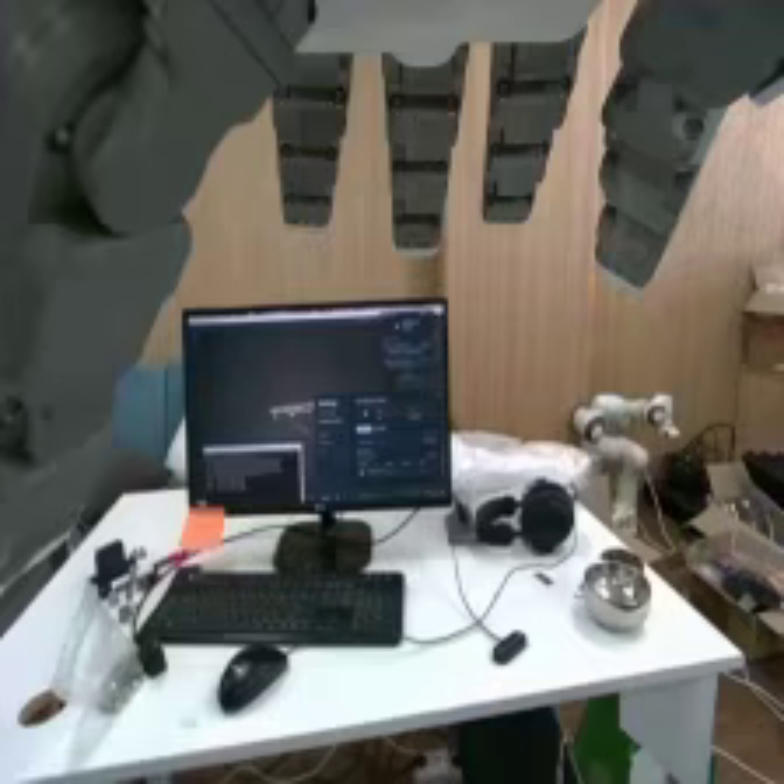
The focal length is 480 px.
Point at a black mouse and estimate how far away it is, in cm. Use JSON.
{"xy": [253, 666], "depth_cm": 69.3}
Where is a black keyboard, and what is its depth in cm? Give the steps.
Pixel: (201, 607)
Edge pixels: (163, 605), (401, 610)
Size in the image = sqrt((401 - 163)**2 + (610 - 605)**2) = 238 px
True size ~ 42.7 cm
Depth = focal length * true size / size in the image = 480 * 42.7 / 238 = 86.1 cm
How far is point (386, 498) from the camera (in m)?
0.999
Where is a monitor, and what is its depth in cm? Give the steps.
Pixel: (323, 411)
Edge pixels: (186, 426), (445, 417)
Size in the image = sqrt((445 - 186)**2 + (426 - 417)**2) = 259 px
True size ~ 53.5 cm
Depth = focal length * true size / size in the image = 480 * 53.5 / 259 = 99.2 cm
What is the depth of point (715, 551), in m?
2.048
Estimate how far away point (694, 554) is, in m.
1.973
